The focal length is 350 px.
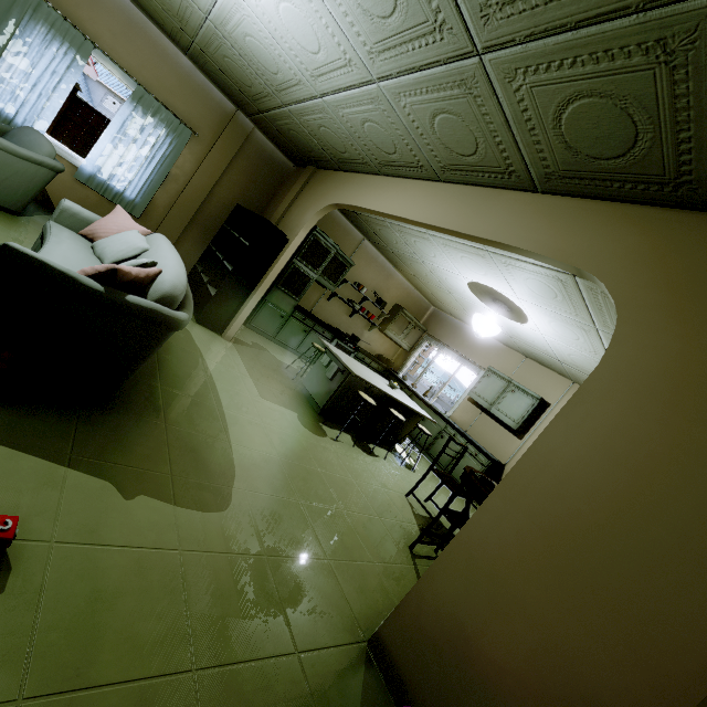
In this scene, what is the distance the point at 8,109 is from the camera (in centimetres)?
430

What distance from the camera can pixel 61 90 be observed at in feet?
14.6

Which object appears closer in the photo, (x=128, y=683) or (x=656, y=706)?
(x=128, y=683)

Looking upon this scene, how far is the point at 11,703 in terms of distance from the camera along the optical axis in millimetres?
936

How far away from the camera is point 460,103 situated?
2.19m

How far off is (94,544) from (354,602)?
1.45 metres

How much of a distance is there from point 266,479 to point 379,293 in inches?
246

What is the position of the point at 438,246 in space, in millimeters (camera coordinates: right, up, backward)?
(1153, 1455, -4824)

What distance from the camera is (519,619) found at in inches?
60.6

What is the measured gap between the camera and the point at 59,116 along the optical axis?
326 inches

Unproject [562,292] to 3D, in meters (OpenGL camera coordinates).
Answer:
(2.09, 0.61, -3.52)

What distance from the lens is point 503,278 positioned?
14.0 ft

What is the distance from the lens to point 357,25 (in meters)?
2.20

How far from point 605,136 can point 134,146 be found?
577cm

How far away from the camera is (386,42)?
2158 mm

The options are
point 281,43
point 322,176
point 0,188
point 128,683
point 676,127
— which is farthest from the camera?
point 322,176

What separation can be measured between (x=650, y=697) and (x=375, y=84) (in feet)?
11.7

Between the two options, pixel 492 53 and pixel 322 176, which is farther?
pixel 322 176

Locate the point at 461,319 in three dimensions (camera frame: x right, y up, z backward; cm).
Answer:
(251, 78, -823)

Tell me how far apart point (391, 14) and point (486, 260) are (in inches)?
104

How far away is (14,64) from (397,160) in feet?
15.6

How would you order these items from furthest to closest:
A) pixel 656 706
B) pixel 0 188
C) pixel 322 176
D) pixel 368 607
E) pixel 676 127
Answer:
pixel 322 176
pixel 0 188
pixel 368 607
pixel 676 127
pixel 656 706

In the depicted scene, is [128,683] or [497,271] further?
[497,271]
